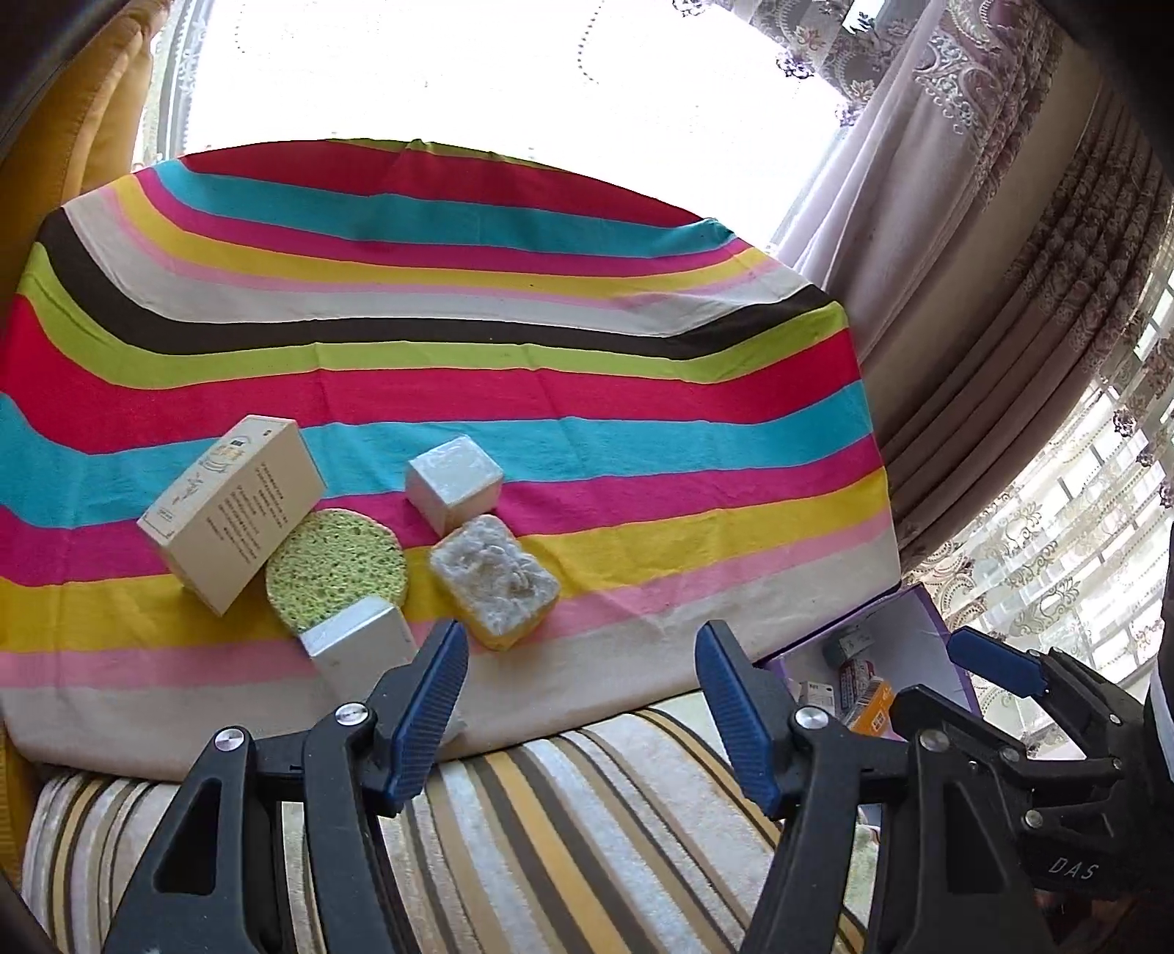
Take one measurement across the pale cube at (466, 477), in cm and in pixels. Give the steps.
Actual size ≈ 5.5 cm
Edge pixels: (413, 505), (495, 462)
Size in the image = √((495 - 413)² + (505 - 462)²) = 93 px
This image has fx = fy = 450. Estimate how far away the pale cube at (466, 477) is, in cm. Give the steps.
Distance from the camera = focal length × actual size / size in the image = 450 × 5.5 / 93 = 26.6 cm
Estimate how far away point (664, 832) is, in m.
0.14
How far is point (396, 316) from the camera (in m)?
0.38
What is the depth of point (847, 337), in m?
0.46
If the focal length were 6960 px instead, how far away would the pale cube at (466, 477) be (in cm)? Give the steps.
Distance from the camera = focal length × actual size / size in the image = 6960 × 5.5 / 93 = 411.6 cm
